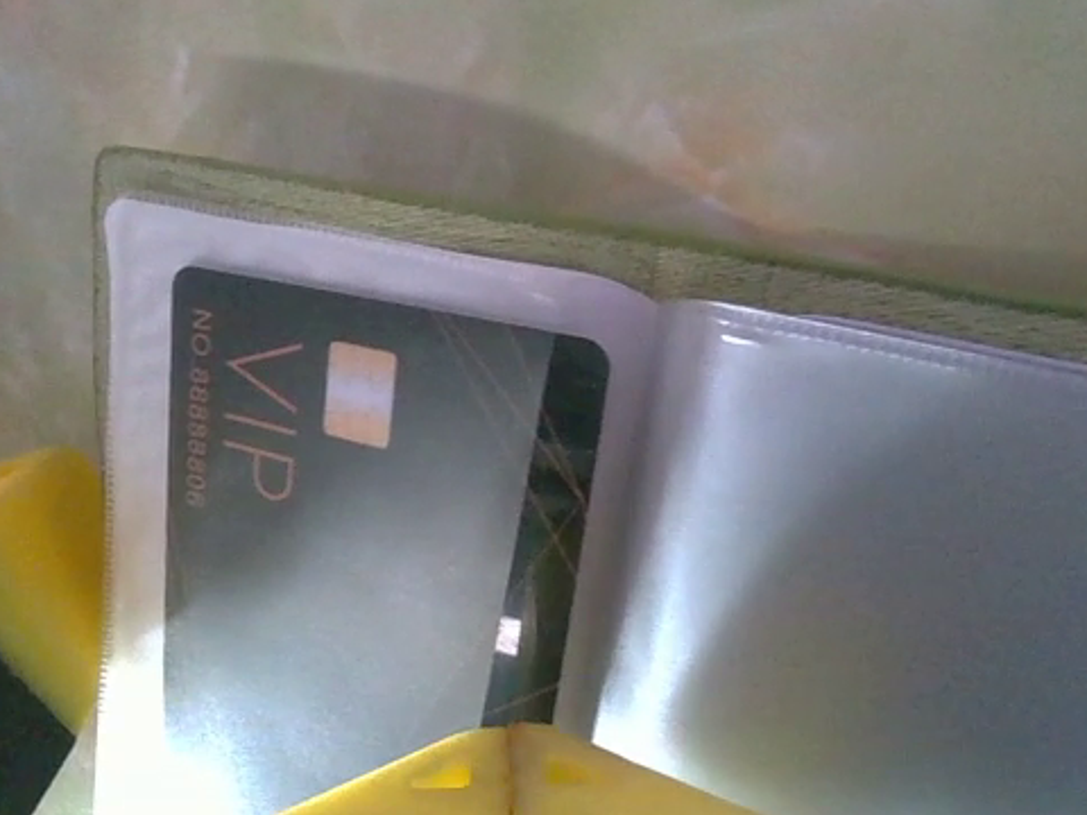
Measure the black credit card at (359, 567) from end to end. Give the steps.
Actual size: about 5.5 cm
Edges: (339, 723), (395, 303)
Size in pixels = sqrt((395 - 339)^2 + (723 - 303)^2) = 424 px
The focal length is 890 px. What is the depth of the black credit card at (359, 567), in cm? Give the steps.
Distance from the camera = focal length * actual size / size in pixels = 890 * 5.5 / 424 = 11.5 cm
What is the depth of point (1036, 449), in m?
0.08
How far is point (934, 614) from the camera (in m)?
0.08
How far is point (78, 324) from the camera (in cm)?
16.0
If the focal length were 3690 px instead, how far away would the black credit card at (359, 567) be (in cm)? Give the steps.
Distance from the camera = focal length * actual size / size in pixels = 3690 * 5.5 / 424 = 47.9 cm
